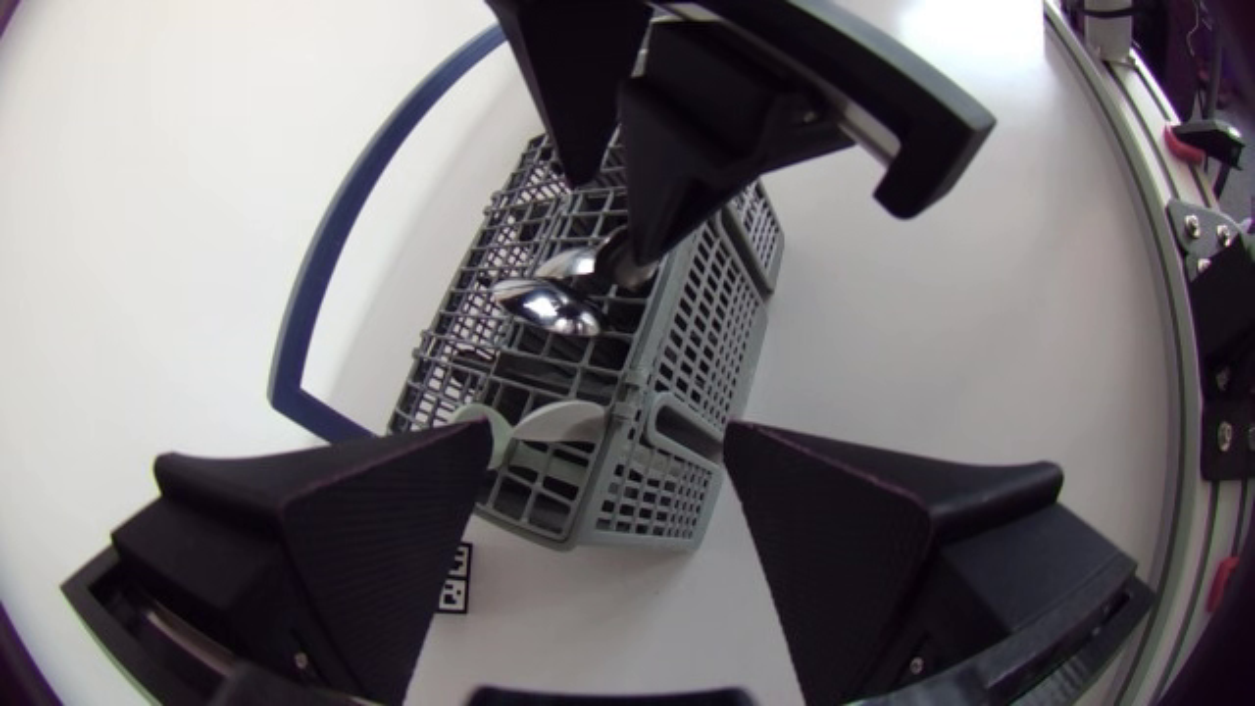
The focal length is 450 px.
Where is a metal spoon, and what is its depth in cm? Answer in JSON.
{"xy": [538, 301], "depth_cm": 14.3}
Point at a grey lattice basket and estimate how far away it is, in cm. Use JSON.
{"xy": [624, 489], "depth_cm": 15.8}
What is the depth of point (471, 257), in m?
0.256
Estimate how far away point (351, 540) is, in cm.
4.5
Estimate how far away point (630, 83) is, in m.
0.082
